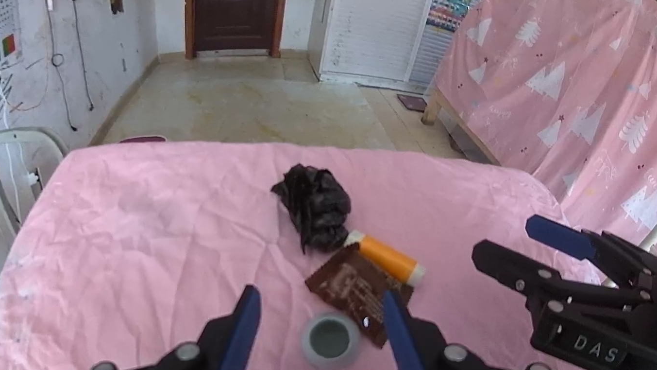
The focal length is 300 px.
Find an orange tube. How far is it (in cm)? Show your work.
Position in the image: (395, 263)
Endpoints: (347, 238), (422, 278)
Size in pixels = √((422 − 347)² + (278 − 238)²) = 85 px
True size ≈ 5.6 cm
Distance = focal length × true size ÷ size in pixels = 300 × 5.6 ÷ 85 = 19.8 cm
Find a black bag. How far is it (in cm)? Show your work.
Position in the image: (315, 200)
Endpoints: (296, 165), (338, 248)
Size in pixels = √((338 − 296)² + (248 − 165)²) = 93 px
True size ≈ 6.4 cm
Distance = focal length × true size ÷ size in pixels = 300 × 6.4 ÷ 93 = 20.6 cm
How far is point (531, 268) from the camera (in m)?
0.120
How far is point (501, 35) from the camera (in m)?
1.219
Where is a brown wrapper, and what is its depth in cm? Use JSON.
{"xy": [350, 283], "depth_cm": 17.2}
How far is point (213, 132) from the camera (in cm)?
158.6
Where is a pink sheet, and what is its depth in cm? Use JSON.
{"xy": [140, 243], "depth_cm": 18.2}
